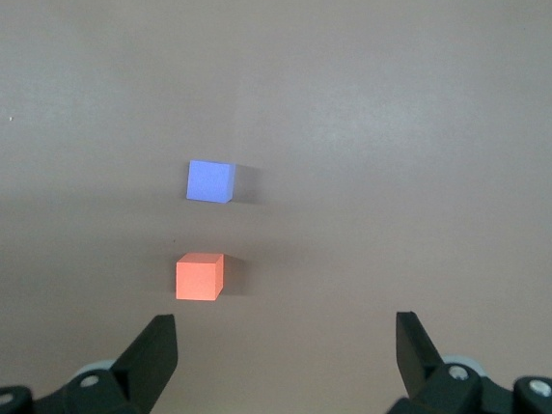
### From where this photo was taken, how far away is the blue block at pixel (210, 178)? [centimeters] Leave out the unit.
56.3

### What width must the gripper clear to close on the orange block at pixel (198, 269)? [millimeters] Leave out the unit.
72

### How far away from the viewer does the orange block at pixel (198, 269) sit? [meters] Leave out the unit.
0.585

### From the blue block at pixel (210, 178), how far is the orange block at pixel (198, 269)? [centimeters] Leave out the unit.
14.8

